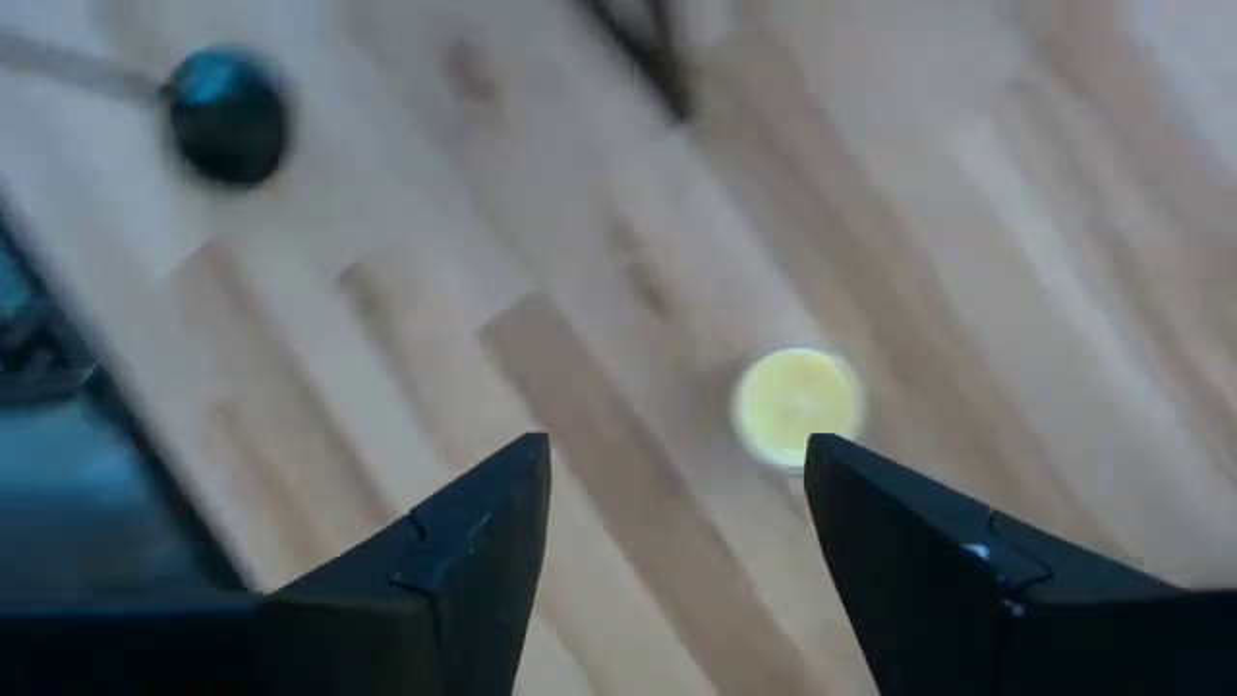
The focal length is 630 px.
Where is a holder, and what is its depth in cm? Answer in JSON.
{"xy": [229, 113], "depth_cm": 29.2}
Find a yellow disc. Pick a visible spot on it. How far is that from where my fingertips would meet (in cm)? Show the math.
Where the fingertips would meet: pixel (691, 454), depth ≈ 10.9 cm
Yellow disc: pixel (797, 405), depth ≈ 24.3 cm
Forward = object depth - fingertip depth = 24.3 - 10.9 = 13.4 cm
Right of the fingertips ≈ 5.4 cm
Down from the fingertips ≈ 0.4 cm
Distance = sqrt(forward^2 + right^2 + down^2) = sqrt(13.4^2 + 5.4^2 + 0.4^2) = 14.5 cm
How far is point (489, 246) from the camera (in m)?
0.29
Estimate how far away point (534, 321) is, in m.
0.29
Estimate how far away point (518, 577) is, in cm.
8.4
